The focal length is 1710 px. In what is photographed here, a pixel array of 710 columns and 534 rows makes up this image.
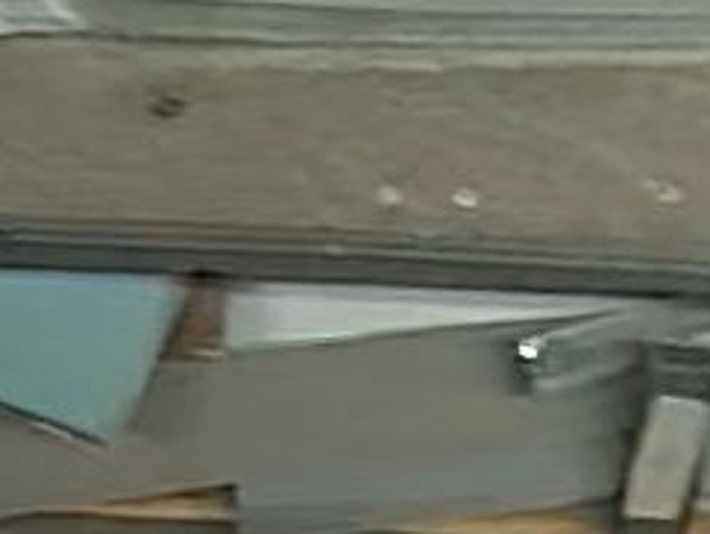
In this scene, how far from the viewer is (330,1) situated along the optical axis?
1.979 feet

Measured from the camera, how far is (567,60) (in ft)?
1.948

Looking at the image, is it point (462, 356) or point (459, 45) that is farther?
point (462, 356)

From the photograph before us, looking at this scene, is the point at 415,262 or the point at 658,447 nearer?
the point at 415,262

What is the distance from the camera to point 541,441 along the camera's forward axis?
0.705 meters

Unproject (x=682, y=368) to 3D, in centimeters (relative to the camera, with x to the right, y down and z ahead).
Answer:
(12.3, 3.8, 63.8)

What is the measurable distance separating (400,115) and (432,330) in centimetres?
14.1

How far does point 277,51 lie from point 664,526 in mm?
266

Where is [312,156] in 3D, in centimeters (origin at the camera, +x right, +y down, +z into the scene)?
(-1.4, -3.7, 56.8)

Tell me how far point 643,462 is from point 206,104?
234 mm

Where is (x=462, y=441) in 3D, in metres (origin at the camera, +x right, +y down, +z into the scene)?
(0.045, 0.072, 0.712)

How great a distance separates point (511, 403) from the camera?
27.44 inches

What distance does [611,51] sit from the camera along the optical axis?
1.945 feet

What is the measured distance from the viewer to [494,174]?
56.1 centimetres

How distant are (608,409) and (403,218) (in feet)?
0.599

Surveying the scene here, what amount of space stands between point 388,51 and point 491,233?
3.59 inches

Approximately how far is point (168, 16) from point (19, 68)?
0.179ft

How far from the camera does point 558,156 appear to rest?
564 millimetres

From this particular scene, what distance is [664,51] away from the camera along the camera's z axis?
23.30 inches

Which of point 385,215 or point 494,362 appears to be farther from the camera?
point 494,362

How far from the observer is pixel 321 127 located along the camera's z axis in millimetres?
577
